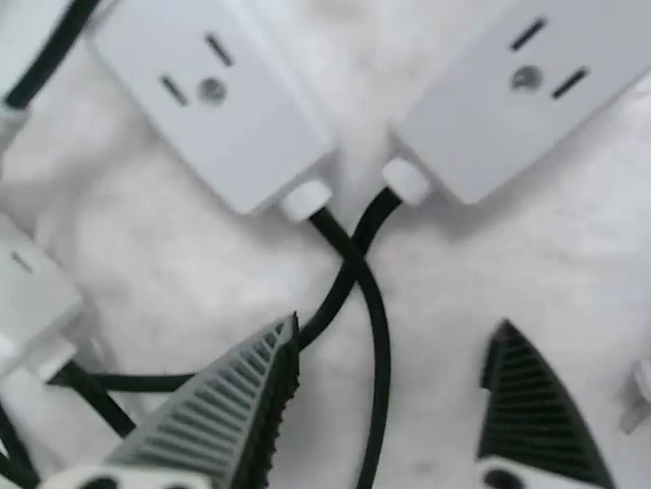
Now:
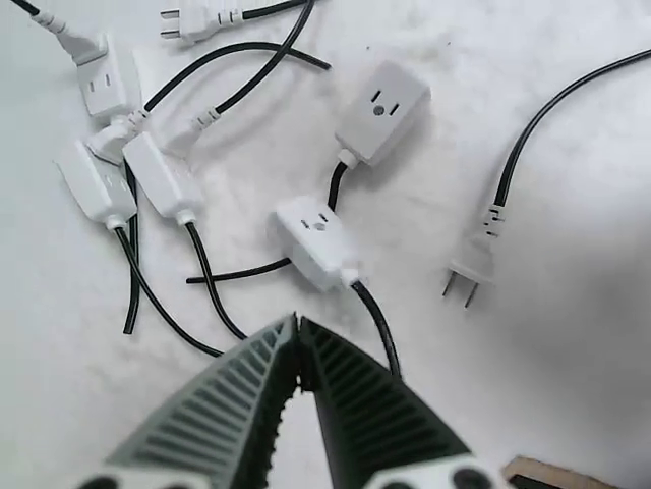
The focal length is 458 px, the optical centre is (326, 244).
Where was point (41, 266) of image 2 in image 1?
out of view
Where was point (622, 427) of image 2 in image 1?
out of view
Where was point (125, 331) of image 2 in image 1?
out of view
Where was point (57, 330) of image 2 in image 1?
out of view
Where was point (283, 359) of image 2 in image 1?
on the gripper
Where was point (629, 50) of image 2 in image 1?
out of view
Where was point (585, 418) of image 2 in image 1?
out of view
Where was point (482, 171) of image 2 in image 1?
out of view
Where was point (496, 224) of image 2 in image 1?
out of view
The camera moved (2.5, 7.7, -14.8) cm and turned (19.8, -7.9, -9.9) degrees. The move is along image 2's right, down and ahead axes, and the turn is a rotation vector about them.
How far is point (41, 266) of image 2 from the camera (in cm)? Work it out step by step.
Same point in image 1: out of view, so can't triangulate
Depth by eye ≈ 30.7 cm
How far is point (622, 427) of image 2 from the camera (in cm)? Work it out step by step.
Same point in image 1: out of view, so can't triangulate
Depth by eye ≈ 21.8 cm
